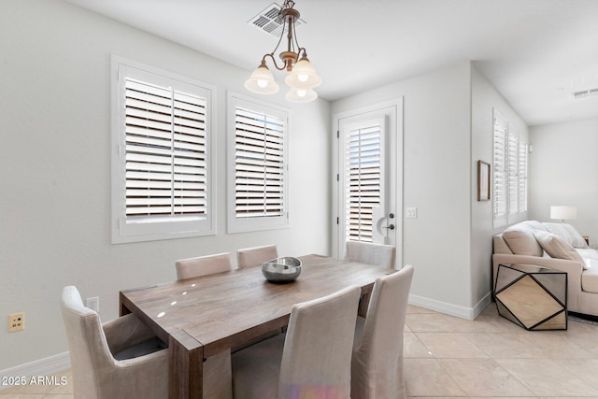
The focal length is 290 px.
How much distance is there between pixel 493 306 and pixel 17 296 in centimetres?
445

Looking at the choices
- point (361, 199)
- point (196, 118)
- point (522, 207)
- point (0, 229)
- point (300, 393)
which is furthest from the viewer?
point (522, 207)

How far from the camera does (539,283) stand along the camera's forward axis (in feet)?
9.02

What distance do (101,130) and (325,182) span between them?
2792mm

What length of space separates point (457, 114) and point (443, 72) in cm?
51

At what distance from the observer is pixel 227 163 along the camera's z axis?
3094mm

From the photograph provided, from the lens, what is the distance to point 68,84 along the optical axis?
7.14 feet

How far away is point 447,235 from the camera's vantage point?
126 inches

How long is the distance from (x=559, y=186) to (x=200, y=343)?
6.93 meters

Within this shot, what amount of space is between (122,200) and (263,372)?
184cm

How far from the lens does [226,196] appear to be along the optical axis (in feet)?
10.1

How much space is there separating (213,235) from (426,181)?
7.98 feet

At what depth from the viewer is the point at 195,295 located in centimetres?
160

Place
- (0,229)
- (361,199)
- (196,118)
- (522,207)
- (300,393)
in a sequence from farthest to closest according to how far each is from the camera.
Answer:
1. (522,207)
2. (361,199)
3. (196,118)
4. (0,229)
5. (300,393)

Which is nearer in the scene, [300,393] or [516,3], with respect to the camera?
[300,393]

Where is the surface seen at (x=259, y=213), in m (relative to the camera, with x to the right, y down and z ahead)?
(-0.46, 0.16, 3.40)

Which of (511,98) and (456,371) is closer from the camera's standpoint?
(456,371)

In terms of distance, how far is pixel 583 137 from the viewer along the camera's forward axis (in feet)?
17.2

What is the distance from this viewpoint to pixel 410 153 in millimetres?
3512

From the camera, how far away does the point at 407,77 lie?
346 centimetres

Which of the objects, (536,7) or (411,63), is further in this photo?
(411,63)

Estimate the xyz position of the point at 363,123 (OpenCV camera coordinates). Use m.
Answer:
(0.85, -1.01, 3.91)

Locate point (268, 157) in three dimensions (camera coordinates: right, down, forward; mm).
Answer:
(-361, -500, 3492)
